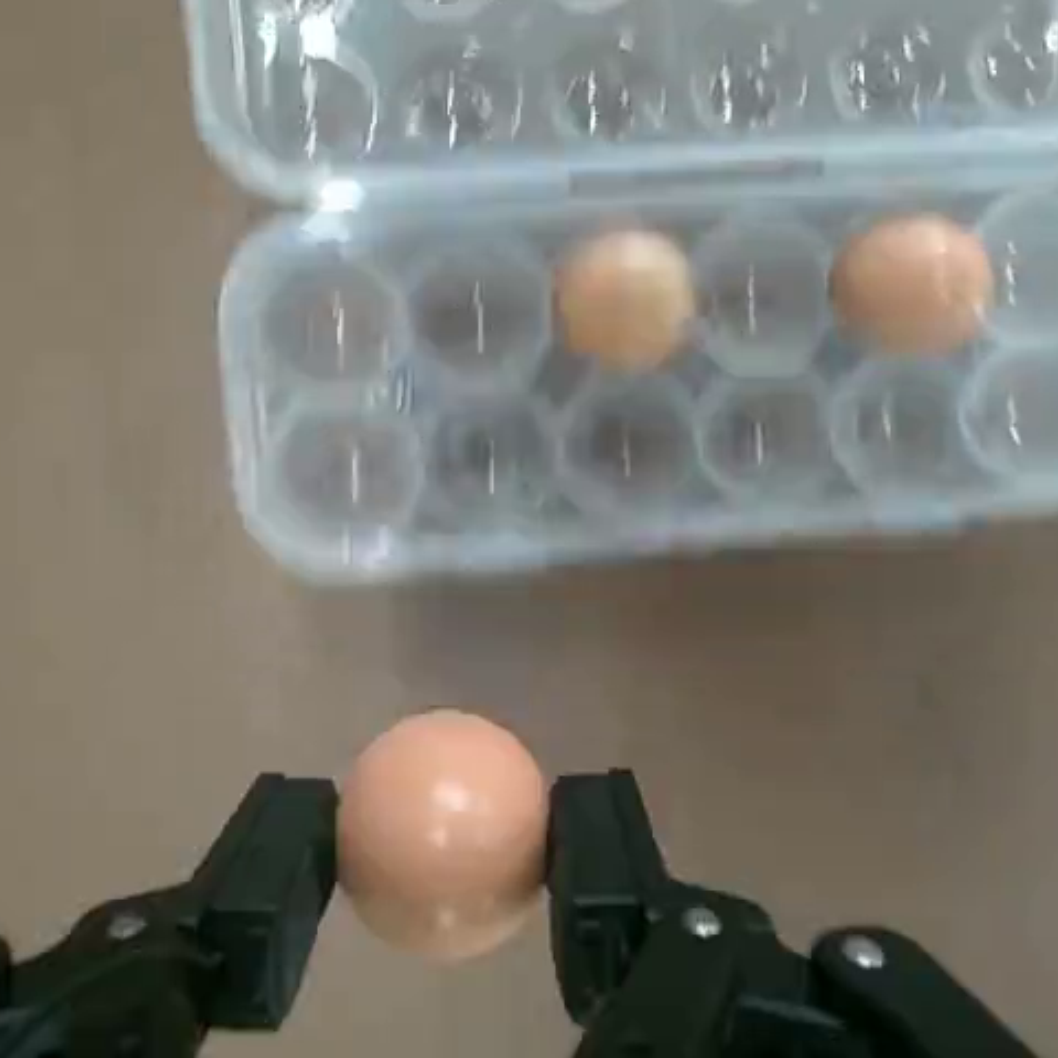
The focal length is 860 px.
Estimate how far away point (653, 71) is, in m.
0.275
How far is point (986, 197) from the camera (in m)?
0.278
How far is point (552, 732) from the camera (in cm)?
32.0
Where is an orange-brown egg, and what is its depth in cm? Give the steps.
Position in the image: (622, 281)
Edges: (625, 230), (625, 369)
Apparent size = 369 - 230 = 139 px
True size ~ 4.3 cm
Distance from the camera = focal length * true size / apparent size = 860 * 4.3 / 139 = 26.6 cm
